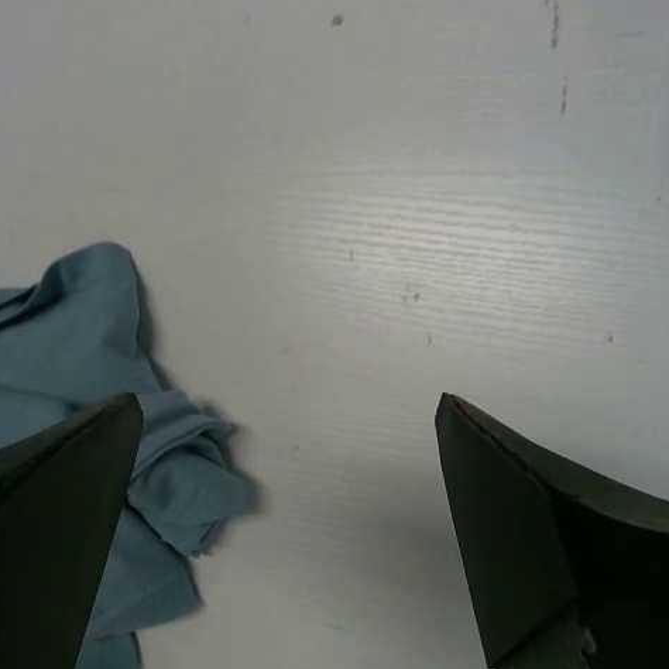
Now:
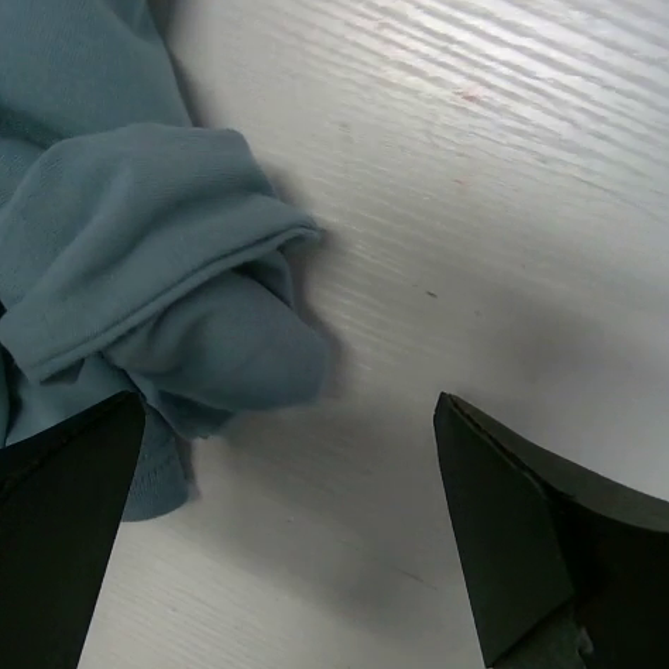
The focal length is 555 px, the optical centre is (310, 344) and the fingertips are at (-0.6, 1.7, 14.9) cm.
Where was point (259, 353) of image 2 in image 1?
[200, 488]
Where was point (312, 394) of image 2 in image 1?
[241, 508]
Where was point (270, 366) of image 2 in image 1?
[208, 494]
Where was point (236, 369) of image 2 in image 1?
[190, 499]
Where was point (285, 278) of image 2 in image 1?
[214, 451]
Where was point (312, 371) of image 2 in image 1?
[234, 495]
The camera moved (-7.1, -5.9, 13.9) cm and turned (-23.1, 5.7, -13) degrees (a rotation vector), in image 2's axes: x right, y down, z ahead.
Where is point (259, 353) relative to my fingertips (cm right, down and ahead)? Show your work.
Same point in image 1: (200, 488)
Lens distortion: small
With the camera's turn undone = (200, 488) rotated by (23.1, -5.7, 13) degrees = (138, 228)
Parallax in y = 228 - 353 = -125 px
Pixels from centre = 228 - 344 = -116 px
Depth = (focal length · move down - pixels from centre · move ahead) / parallax = (555 · (-5.9) - (-116) · 13.9) / (-125) = (-3274.5 - (-1612.4)) / (-125) = -1662.1 / (-125) = 13.3 cm
Right of the camera = (x - centre x) · depth / focal length = (259 - 310) · 13.3 / 555 = -1.2 cm
Down from the camera = (y - centre y) · depth / focal length = (353 - 344) · 13.3 / 555 = 0.2 cm
From the fingertips = (right, down, depth) - fingertips = (-1.2, 0.2, 13.3) - (-0.6, 1.7, 14.9) = (-0.6, -1.5, -1.6) cm
If I closed now, would that point be between the fingertips? no
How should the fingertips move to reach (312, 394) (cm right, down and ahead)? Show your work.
Same point in image 1: (241, 508)
Lens distortion: small
With the camera's turn undone = (241, 508) rotated by (23.1, -5.7, 13) degrees = (177, 256)
Parallax in y = 256 - 394 = -138 px
Pixels from centre = 256 - 344 = -88 px
Depth = (focal length · move down - pixels from centre · move ahead) / parallax = (555 · (-5.9) - (-88) · 13.9) / (-138) = (-3274.5 - (-1223.2)) / (-138) = -2051.3 / (-138) = 14.9 cm
Right of the camera = (x - centre x) · depth / focal length = (312 - 310) · 14.9 / 555 = 0.1 cm
Down from the camera = (y - centre y) · depth / focal length = (394 - 344) · 14.9 / 555 = 1.3 cm
From the fingertips = (right, down, depth) - fingertips = (0.1, 1.3, 14.9) - (-0.6, 1.7, 14.9) = (0.7, -0.4, 0.0) cm
If I closed now, would that point be between the fingertips? yes
